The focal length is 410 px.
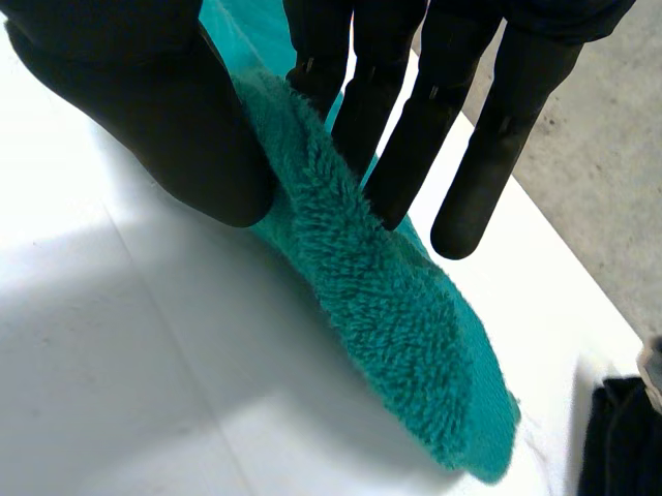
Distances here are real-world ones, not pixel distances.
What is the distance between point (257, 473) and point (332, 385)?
4.5 centimetres

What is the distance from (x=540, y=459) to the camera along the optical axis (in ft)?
0.733

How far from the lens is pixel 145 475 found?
0.120 meters

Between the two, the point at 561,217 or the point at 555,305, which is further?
the point at 561,217

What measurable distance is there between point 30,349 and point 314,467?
3.98 inches

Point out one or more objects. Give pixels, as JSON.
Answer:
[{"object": "green towel", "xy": [392, 321]}]

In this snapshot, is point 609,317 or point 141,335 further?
point 609,317

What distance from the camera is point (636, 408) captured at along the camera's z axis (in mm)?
257

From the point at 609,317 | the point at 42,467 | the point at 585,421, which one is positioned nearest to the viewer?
the point at 42,467

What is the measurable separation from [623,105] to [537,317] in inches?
13.13

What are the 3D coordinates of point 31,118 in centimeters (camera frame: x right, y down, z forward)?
(-11.5, -4.9, 15.7)

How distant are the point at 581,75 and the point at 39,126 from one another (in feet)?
1.897

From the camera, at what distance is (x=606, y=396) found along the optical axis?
11.48 inches

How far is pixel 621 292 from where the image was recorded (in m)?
0.537

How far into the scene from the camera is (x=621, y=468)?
0.747 ft

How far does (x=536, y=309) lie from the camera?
339 mm

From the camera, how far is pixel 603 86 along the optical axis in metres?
0.495

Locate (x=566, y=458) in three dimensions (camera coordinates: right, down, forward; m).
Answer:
(0.141, 0.126, 0.237)
